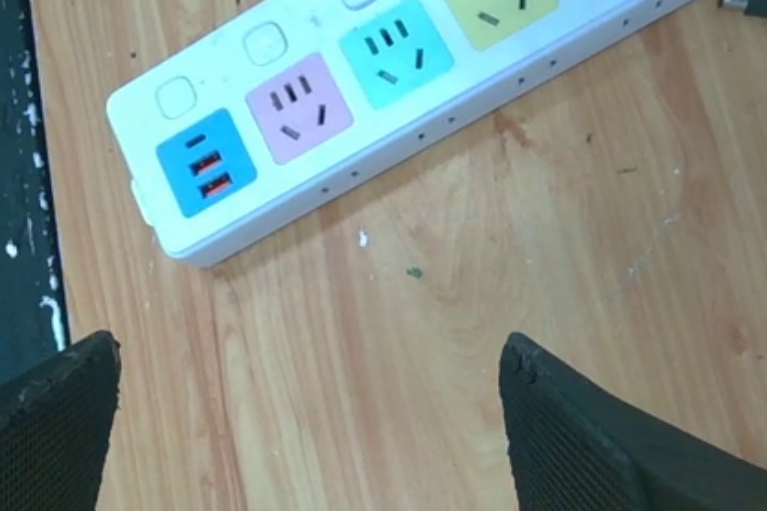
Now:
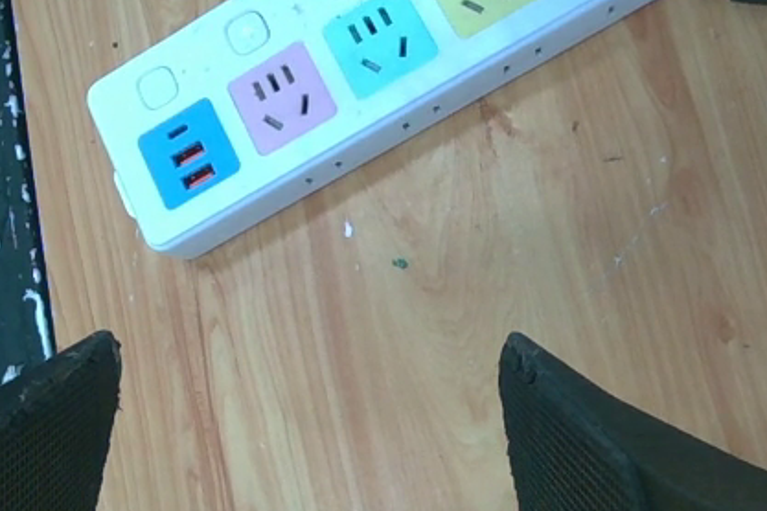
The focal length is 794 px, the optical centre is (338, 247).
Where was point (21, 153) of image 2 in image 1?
[39, 161]
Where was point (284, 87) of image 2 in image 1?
[301, 97]
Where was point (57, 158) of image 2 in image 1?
[76, 168]
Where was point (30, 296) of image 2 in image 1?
[46, 303]
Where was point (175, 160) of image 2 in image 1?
[193, 169]
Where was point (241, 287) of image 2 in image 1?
[257, 296]
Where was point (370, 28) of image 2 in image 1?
[387, 40]
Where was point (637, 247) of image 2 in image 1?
[650, 258]
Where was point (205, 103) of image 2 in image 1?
[222, 113]
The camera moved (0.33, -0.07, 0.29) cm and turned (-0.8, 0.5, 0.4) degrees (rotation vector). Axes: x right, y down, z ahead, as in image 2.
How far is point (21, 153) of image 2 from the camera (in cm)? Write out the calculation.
In image 1: (39, 161)
Lens distortion: small
With the camera's turn undone = (39, 161) rotated by (0.8, -0.5, -0.4) degrees = (30, 152)
Disparity in x = 30 - 21 = 9 px, too small to triangulate
Depth ≈ 36.1 cm
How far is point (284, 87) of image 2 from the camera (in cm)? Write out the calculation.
In image 1: (301, 97)
Lens distortion: small
With the camera's turn undone = (301, 97) rotated by (0.8, -0.5, -0.4) degrees = (293, 86)
Disparity in x = 293 - 284 = 9 px, too small to triangulate
Depth ≈ 29.7 cm
